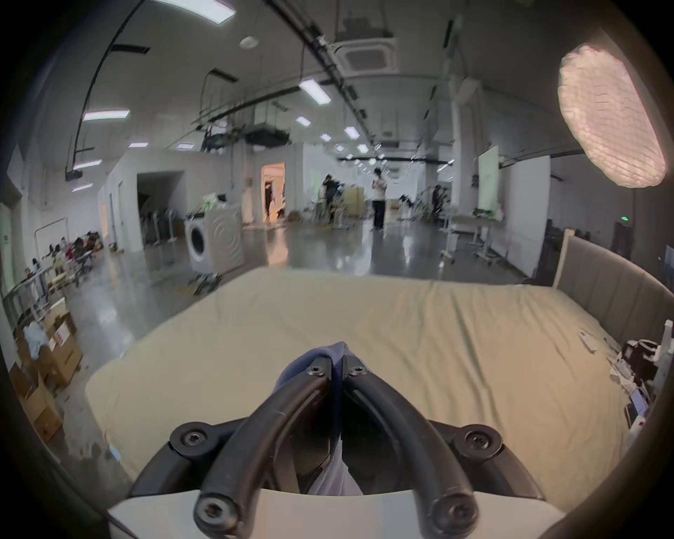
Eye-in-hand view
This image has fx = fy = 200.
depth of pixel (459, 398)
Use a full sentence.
From the viewpoint of this photo, pixel (459, 398) is 1.1 feet away.
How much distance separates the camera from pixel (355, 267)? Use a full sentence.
From where the picture was taken, pixel (355, 267) is about 8.7 feet away.
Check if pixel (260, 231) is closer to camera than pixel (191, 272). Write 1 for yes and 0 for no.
0
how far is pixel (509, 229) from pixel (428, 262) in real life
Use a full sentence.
The distance of pixel (428, 262) from pixel (509, 229) is about 5.9 feet.
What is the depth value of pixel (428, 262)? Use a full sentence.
Pixel (428, 262) sits 9.2 feet from the camera.
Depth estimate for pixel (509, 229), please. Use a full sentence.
The distance from the camera to pixel (509, 229) is 8.6 feet.
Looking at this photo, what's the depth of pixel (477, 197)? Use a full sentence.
The photo places pixel (477, 197) at a depth of 14.6 feet.
